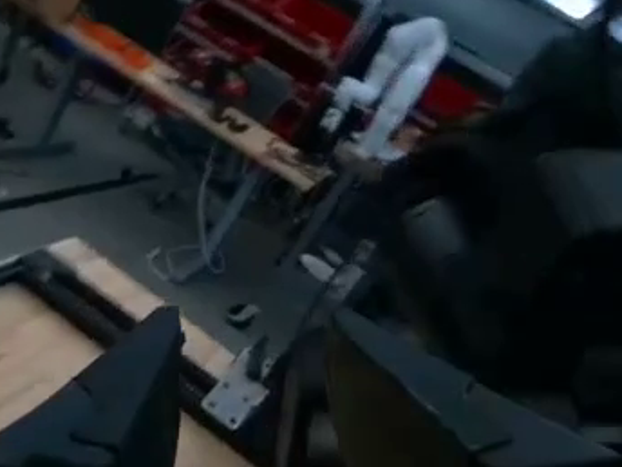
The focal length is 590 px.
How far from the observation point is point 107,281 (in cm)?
80.8

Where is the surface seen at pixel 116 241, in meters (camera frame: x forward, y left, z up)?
(2.937, 1.013, -0.042)

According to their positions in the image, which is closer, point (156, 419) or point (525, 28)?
point (156, 419)

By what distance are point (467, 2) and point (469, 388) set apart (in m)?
4.96

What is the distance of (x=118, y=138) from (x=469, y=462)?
15.160 feet

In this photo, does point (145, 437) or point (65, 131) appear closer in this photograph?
point (145, 437)

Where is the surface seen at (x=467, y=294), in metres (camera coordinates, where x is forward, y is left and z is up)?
(0.229, -0.057, -0.023)

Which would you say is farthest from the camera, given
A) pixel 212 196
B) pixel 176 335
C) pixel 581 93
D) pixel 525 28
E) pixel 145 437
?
pixel 525 28

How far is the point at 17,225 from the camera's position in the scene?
8.255ft

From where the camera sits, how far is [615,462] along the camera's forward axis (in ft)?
0.16

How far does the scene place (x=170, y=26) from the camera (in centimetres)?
431.5

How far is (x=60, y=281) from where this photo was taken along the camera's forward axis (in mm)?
732

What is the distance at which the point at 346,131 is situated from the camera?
277.1 cm

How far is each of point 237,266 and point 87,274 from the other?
2.71 metres

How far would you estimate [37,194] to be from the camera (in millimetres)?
2881

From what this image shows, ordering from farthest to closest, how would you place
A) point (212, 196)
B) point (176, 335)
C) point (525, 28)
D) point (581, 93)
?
point (525, 28)
point (212, 196)
point (581, 93)
point (176, 335)

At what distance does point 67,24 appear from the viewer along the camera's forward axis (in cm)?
282.1

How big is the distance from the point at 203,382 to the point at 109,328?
0.14 m

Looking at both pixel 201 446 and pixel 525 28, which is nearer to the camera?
pixel 201 446

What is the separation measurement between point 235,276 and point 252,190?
0.53 meters

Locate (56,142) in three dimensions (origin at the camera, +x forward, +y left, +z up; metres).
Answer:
(3.609, 1.654, 0.599)

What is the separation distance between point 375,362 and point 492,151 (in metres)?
0.19

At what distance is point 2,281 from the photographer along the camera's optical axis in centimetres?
67.9
